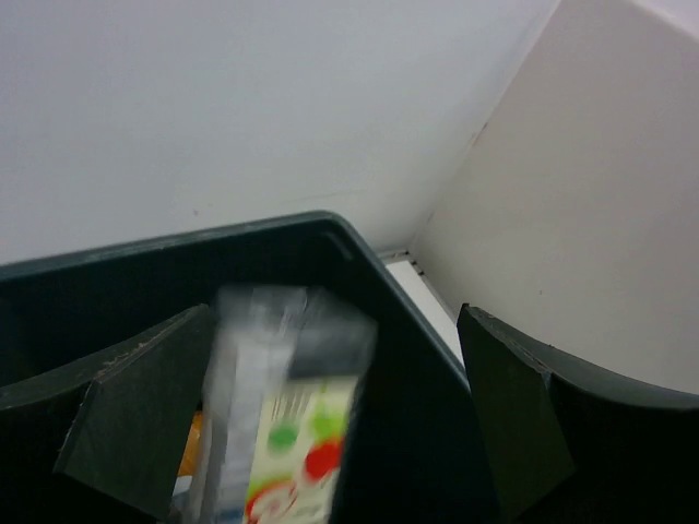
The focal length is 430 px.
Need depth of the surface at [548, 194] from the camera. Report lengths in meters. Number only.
0.706

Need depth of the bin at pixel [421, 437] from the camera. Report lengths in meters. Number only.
0.338

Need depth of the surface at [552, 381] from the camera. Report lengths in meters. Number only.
0.083

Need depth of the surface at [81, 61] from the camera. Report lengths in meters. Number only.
0.383

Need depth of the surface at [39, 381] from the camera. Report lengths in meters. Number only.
0.085

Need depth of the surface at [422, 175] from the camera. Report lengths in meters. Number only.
0.798

